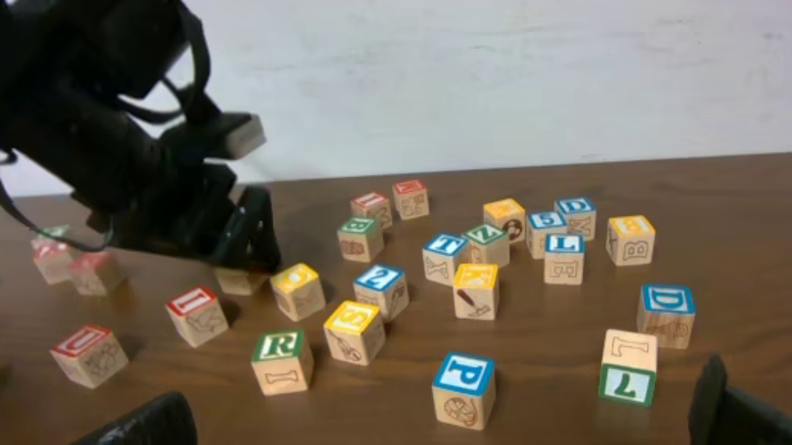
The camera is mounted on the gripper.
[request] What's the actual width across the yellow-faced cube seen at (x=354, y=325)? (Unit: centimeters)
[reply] 4.4
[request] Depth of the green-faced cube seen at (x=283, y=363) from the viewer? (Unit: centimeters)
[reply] 31.5
